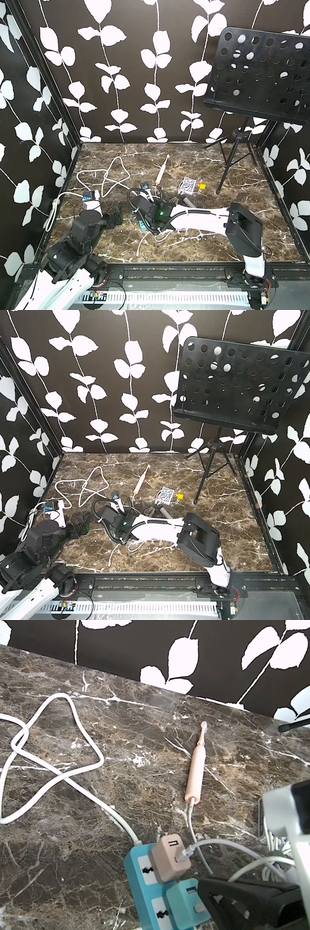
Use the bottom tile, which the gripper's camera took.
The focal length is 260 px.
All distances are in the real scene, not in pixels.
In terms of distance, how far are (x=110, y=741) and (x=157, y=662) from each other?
10.53 inches

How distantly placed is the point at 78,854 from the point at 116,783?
0.442ft

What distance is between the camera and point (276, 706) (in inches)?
30.21

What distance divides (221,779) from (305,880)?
0.36 metres

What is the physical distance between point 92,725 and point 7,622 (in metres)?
0.29

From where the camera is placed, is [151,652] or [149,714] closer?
[149,714]

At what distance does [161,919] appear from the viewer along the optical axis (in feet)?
0.93

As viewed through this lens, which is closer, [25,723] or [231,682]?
[25,723]

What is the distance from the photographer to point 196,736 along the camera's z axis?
57.8 centimetres

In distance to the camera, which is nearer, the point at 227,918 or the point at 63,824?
the point at 227,918

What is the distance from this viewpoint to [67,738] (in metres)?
0.43

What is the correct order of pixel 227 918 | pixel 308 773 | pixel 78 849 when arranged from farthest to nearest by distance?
pixel 308 773 > pixel 78 849 > pixel 227 918

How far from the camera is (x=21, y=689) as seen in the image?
46.3 centimetres

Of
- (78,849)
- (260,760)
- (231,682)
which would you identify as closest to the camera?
(78,849)

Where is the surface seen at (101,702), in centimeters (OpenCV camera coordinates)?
(-11.3, -13.9, 52.8)

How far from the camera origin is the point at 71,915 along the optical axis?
273 mm

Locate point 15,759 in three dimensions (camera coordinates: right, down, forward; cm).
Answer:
(-21.4, -2.2, 36.7)

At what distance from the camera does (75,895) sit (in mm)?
287

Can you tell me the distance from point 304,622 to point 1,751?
2.151 ft

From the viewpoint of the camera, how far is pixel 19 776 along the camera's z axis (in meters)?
0.35

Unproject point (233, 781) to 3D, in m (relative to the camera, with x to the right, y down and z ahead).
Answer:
(0.149, 0.013, 0.531)

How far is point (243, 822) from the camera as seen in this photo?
1.545ft

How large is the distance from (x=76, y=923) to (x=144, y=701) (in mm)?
446
